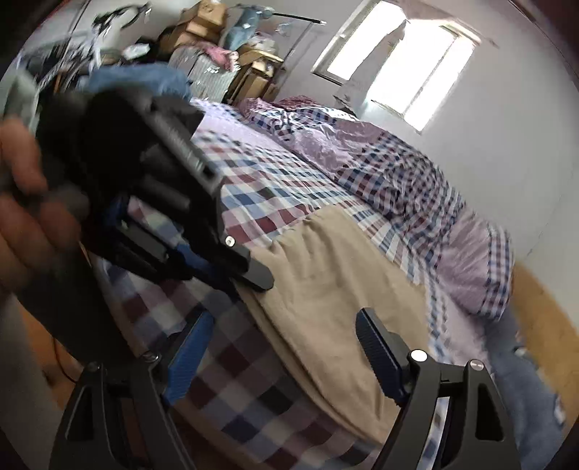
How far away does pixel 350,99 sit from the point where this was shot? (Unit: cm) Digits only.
114.0

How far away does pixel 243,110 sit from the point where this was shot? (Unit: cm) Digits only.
89.0

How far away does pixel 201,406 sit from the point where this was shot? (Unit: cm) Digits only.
14.6

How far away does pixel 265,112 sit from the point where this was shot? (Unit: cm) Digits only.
85.4

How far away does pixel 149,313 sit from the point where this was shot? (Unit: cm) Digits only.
17.3

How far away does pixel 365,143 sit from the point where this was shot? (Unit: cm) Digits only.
90.7

